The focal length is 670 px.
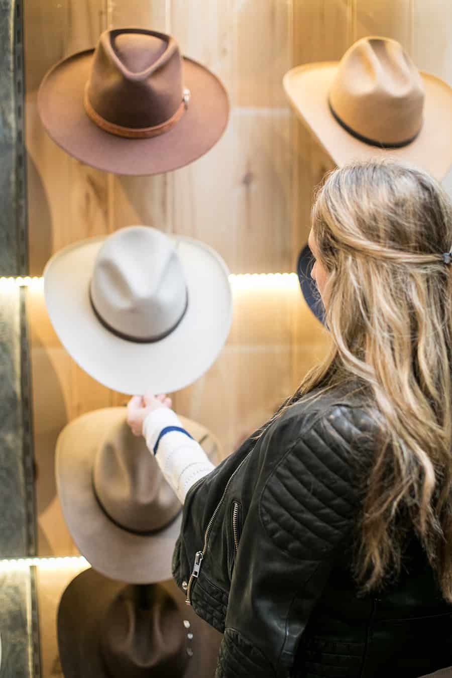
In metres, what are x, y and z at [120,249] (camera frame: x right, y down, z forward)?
(-0.26, -0.22, 1.63)

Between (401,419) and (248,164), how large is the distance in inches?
52.8

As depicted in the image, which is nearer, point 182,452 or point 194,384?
point 182,452

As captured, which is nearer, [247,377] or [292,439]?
[292,439]

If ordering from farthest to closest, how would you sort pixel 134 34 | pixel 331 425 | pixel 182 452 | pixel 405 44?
pixel 405 44 > pixel 134 34 > pixel 182 452 > pixel 331 425

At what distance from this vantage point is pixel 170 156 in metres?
1.70

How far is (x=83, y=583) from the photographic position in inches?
75.0

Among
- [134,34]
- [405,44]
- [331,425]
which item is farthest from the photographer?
[405,44]

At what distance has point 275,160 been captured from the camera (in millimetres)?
2010

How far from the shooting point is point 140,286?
5.21ft

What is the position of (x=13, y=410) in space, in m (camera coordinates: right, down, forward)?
(-0.60, 0.20, 1.89)

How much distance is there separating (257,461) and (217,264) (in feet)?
3.20

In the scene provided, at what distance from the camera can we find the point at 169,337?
171 centimetres

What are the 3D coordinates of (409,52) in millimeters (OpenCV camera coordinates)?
(551, -861, 2002)

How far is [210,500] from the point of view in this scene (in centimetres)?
108

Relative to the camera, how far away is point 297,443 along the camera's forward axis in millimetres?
842

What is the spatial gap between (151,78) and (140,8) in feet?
1.64

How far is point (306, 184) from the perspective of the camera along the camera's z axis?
6.59ft

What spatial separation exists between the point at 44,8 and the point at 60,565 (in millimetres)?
1611

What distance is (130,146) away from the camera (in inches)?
66.5

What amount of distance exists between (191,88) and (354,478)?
1.32 meters

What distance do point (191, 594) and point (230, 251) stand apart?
1127 mm

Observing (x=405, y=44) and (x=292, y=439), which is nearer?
(x=292, y=439)
